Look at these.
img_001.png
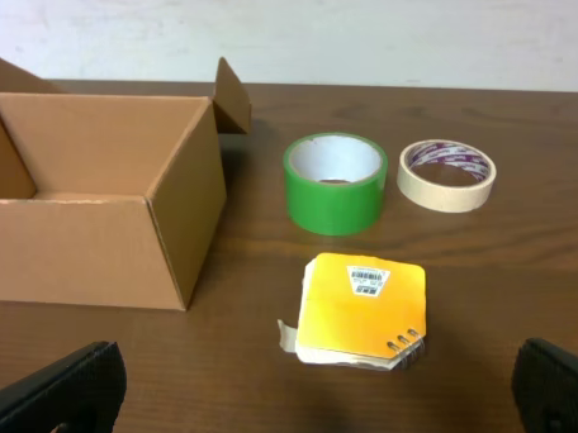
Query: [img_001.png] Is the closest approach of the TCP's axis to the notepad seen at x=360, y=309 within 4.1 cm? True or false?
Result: false
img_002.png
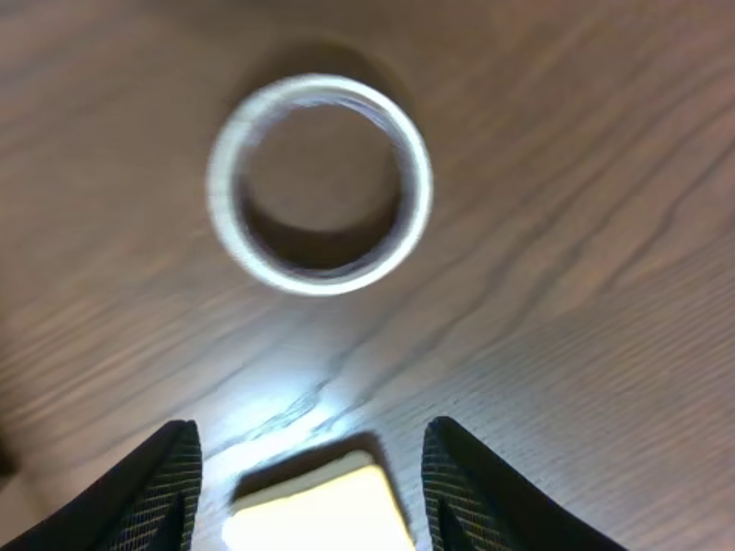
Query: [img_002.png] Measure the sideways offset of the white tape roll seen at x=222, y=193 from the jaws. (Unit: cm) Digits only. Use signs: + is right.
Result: -3.9
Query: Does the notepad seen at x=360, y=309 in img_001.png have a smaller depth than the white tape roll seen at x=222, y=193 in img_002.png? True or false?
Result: false
